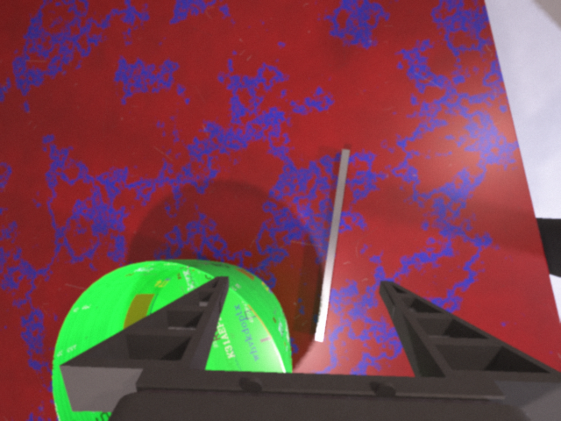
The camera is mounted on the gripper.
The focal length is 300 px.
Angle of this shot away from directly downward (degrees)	11°
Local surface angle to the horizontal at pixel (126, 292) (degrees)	79°
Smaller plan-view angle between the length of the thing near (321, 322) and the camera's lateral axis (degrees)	82°
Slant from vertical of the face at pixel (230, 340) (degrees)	90°
